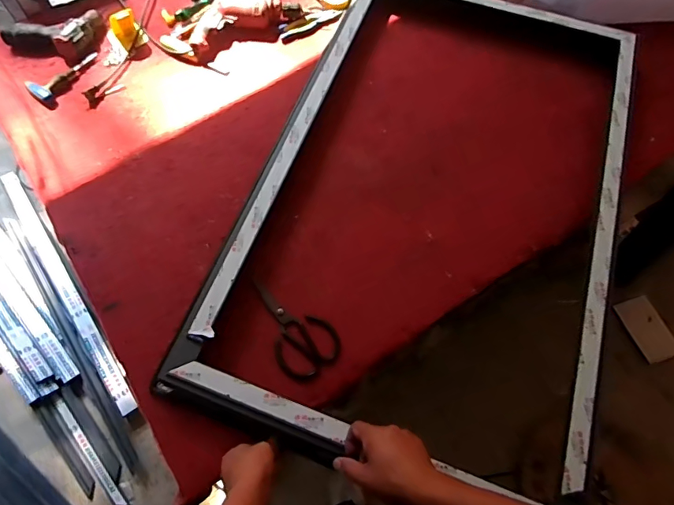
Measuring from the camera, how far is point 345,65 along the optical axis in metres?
1.056

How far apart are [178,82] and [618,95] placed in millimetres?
1048

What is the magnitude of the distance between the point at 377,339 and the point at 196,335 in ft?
1.085

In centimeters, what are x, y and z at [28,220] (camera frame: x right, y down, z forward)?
(-127.9, -13.0, 174.7)

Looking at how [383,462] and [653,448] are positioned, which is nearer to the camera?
[383,462]

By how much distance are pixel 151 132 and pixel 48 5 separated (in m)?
0.570

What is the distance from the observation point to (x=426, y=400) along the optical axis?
1.664 m

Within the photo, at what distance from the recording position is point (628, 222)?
7.107 feet

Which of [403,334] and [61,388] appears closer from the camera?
[403,334]

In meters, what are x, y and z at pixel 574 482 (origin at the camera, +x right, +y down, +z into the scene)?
(0.363, 0.354, 0.703)

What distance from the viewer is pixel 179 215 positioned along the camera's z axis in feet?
2.944

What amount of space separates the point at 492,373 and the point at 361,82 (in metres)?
1.148

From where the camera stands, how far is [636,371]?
1.729 m

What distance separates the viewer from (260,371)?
0.790m

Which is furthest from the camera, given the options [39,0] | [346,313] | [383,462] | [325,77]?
[39,0]

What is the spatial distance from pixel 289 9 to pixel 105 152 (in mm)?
591

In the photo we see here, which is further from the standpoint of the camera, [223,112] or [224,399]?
[223,112]

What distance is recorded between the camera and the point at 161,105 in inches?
40.21

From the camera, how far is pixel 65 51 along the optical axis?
3.417 ft

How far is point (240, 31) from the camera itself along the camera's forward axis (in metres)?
1.116

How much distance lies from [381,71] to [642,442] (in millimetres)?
1629

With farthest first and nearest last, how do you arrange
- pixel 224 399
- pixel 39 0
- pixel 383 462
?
pixel 39 0, pixel 224 399, pixel 383 462

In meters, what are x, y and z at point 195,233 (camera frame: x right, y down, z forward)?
(-0.290, -0.039, 0.887)
